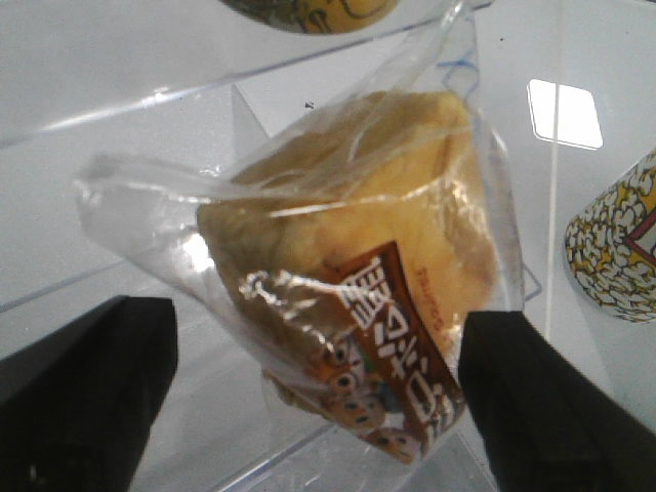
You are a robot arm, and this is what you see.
Q1. the surface at (x=249, y=394) further from lens than the surface at (x=169, y=40)
Answer yes or no.
A1. No

Q2. Give me the depth of the surface at (x=104, y=320).
A2. 9.5 cm

Q3. What's the camera depth reading for the surface at (x=393, y=86)?
A3. 39.9 cm

Q4. The surface at (x=520, y=392) and the surface at (x=121, y=129): which is further from the camera?
A4. The surface at (x=121, y=129)

